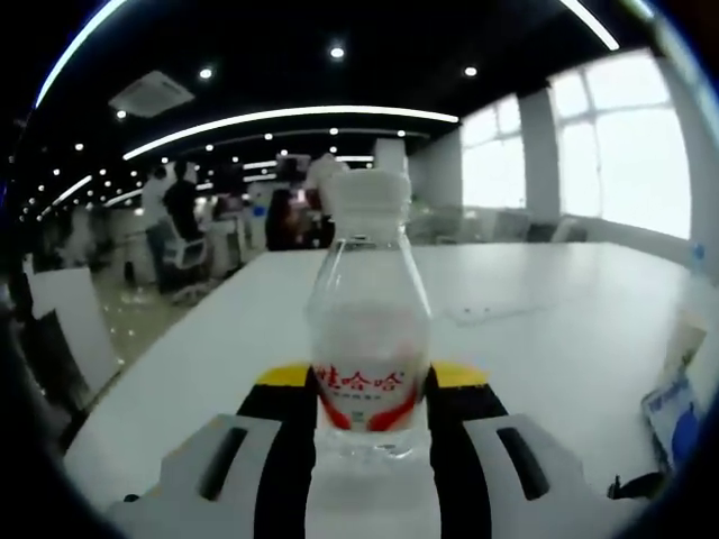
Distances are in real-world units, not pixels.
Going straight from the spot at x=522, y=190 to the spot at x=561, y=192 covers 0.70 metres.
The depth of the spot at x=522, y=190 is 2.65 metres.
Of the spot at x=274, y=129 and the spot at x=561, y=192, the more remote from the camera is the spot at x=274, y=129.
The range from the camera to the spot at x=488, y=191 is 3.43 metres.
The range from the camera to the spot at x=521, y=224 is 2.09 metres.
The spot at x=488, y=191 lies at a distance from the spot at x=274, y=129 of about 4.17 metres.
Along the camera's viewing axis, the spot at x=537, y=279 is 0.48 metres out.
